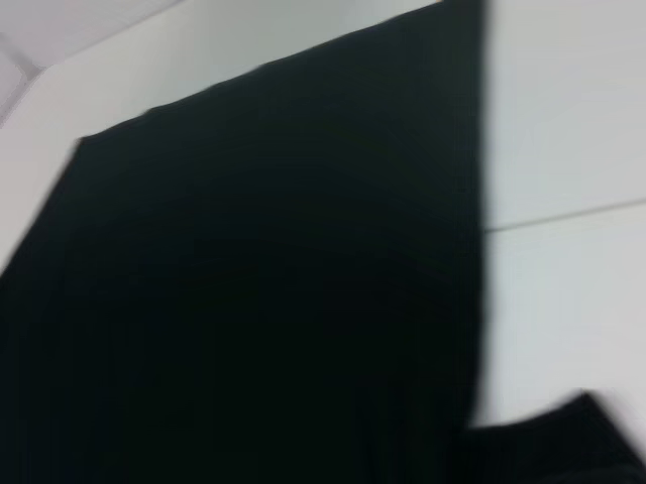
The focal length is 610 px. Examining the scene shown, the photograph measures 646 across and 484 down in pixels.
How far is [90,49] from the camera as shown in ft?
3.463

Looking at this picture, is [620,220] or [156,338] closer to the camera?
[620,220]

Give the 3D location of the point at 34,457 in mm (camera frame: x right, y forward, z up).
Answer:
(-207, 434, -150)

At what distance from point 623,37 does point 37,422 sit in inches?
19.84

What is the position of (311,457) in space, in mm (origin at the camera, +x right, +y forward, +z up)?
(-9, 324, -113)

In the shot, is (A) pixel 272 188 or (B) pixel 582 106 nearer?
(B) pixel 582 106

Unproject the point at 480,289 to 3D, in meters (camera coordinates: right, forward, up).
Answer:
(0.085, 0.344, -0.026)

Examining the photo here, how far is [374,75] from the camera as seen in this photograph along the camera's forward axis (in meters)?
0.546

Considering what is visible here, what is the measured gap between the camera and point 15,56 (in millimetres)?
1054

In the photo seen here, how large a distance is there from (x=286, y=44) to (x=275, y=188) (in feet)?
0.856

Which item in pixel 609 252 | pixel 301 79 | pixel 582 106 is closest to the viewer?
pixel 609 252

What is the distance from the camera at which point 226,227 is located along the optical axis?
503 mm

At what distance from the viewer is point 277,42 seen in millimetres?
711

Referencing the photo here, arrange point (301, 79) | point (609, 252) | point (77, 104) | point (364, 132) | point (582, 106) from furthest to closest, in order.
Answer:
1. point (77, 104)
2. point (301, 79)
3. point (364, 132)
4. point (582, 106)
5. point (609, 252)

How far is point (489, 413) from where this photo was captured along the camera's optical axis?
0.294 m

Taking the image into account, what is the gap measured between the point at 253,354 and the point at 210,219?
0.167 metres

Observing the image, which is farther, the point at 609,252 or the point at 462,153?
the point at 462,153

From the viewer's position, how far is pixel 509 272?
34.4cm

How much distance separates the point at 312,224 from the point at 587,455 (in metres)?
0.249

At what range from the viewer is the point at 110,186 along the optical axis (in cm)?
66.1

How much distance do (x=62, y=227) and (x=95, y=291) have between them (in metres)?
0.155

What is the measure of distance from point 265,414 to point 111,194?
0.380m

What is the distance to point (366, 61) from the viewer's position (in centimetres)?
56.9
